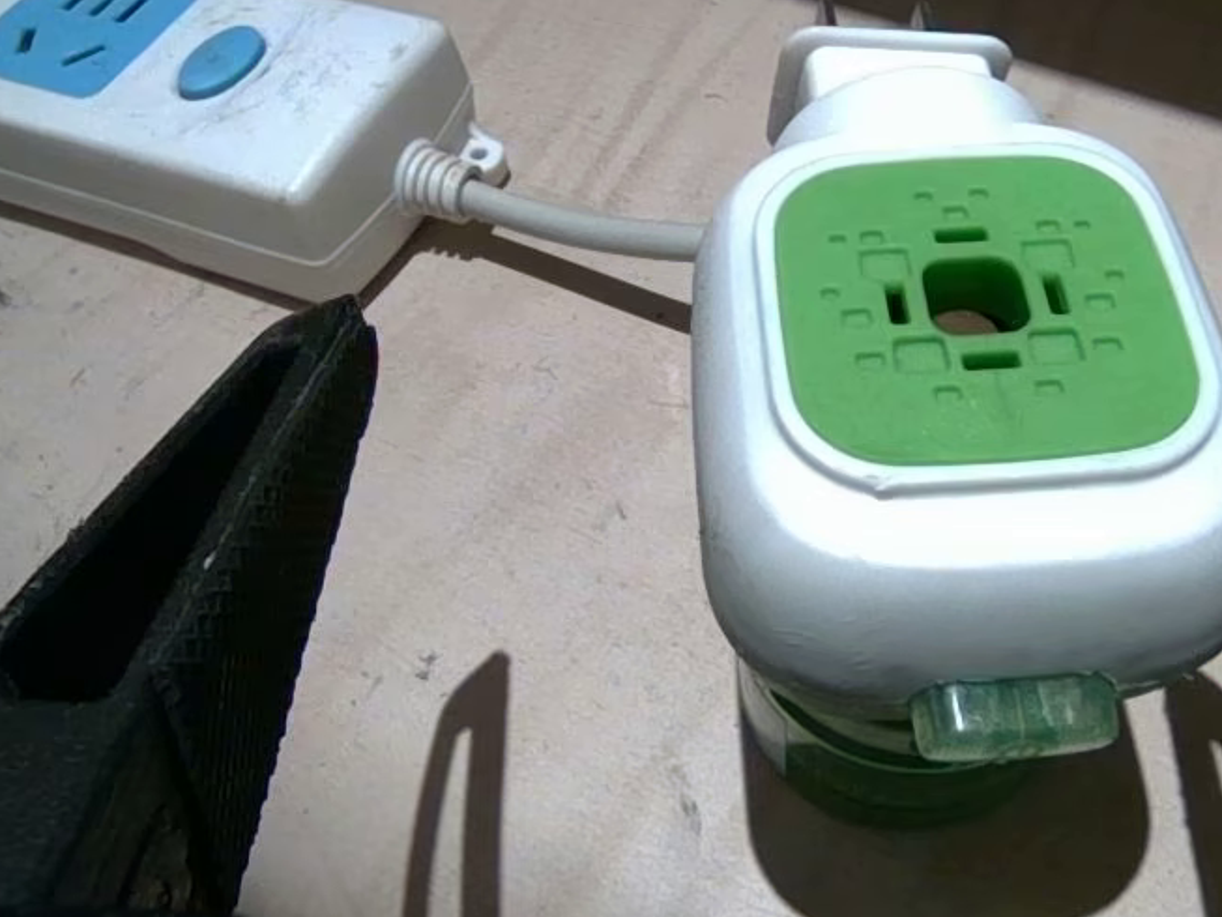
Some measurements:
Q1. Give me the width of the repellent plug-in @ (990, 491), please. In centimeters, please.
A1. 4.8 centimeters.

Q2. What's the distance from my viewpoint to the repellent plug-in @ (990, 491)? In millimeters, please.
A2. 101 millimeters.

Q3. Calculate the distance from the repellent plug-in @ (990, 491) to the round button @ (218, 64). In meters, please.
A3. 0.182 meters.

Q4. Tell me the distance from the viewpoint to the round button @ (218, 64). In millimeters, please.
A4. 223 millimeters.

